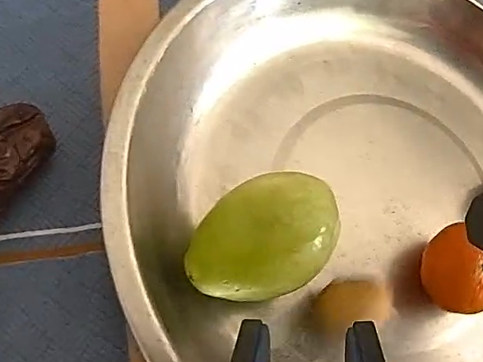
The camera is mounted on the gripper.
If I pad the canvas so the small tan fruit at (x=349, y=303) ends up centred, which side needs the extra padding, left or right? Right.
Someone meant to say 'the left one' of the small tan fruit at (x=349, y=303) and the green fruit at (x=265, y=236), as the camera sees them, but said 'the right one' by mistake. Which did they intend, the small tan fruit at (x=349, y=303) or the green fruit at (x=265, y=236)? The green fruit.
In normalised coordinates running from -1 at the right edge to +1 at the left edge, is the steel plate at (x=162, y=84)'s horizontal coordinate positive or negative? Positive.
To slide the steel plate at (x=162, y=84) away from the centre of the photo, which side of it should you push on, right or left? Right.
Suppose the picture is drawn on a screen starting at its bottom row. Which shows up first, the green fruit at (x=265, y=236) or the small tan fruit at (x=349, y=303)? The small tan fruit.
